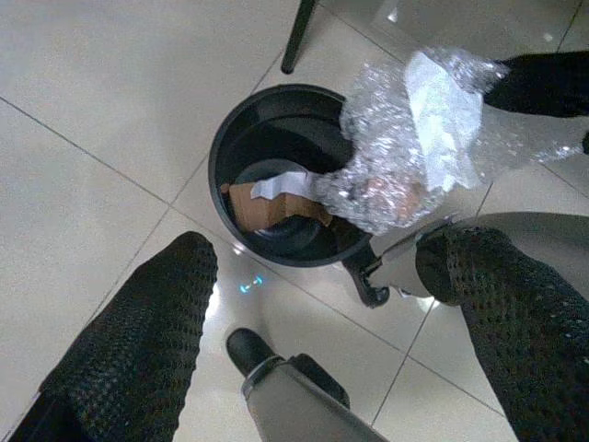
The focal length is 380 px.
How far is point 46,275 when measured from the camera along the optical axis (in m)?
0.617

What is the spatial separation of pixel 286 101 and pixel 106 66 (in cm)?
37.5

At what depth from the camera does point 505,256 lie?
8.1cm

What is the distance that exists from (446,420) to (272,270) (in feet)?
1.516

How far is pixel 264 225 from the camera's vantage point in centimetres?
59.5

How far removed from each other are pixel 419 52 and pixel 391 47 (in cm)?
60.2

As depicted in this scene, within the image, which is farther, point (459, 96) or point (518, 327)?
point (459, 96)

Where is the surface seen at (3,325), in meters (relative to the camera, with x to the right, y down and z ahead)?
(-0.472, 0.167, 0.598)

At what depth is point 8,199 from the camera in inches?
24.46

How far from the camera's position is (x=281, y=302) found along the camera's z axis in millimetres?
680

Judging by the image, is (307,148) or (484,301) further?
(307,148)

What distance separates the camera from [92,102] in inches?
26.28

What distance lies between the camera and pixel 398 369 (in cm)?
71.8

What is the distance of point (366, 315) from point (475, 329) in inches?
25.51

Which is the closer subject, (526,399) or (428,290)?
(526,399)

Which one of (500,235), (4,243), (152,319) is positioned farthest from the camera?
(4,243)

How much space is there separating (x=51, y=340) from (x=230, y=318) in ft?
0.953

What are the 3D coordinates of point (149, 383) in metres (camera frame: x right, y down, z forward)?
(-0.025, 0.027, 0.062)

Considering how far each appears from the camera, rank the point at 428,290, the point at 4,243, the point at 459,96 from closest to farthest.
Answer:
the point at 459,96, the point at 428,290, the point at 4,243

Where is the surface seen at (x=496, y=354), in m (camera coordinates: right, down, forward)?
(0.042, 0.028, 0.079)

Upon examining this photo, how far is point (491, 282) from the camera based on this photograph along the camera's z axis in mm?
81

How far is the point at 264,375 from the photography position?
0.331 m
